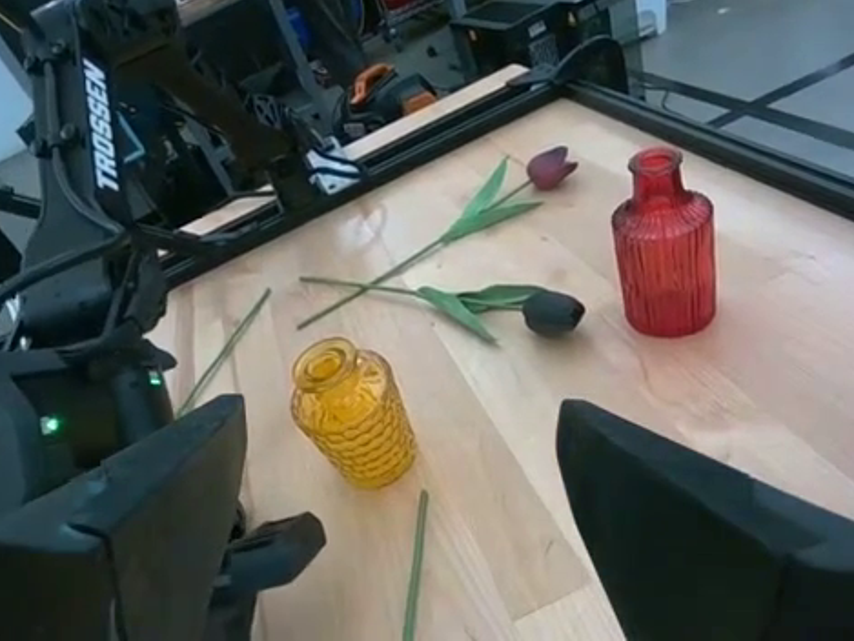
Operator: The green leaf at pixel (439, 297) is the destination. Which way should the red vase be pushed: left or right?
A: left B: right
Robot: A: left
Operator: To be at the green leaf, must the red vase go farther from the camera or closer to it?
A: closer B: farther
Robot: B: farther
